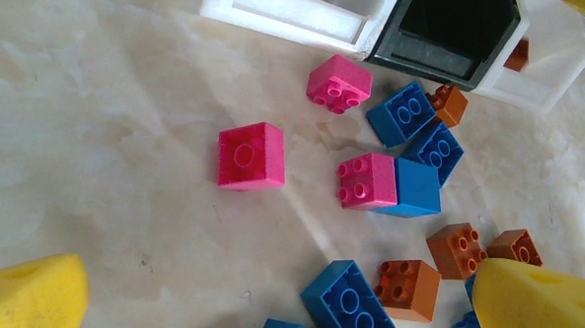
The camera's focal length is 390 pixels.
**Question:** Moving the pink lego at (x=250, y=149) toward the blue lego at (x=341, y=303): is that a move to the left or to the right in this view?
**Answer:** Right

**Question:** Seen in this image, does the gripper lie right or left of the orange brick at (x=407, y=287)?
**Answer:** Left

**Question:** Does the blue lego at (x=341, y=303) need to move down or up in the image so that it reaches the pink lego at (x=250, y=149)?
**Answer:** Up

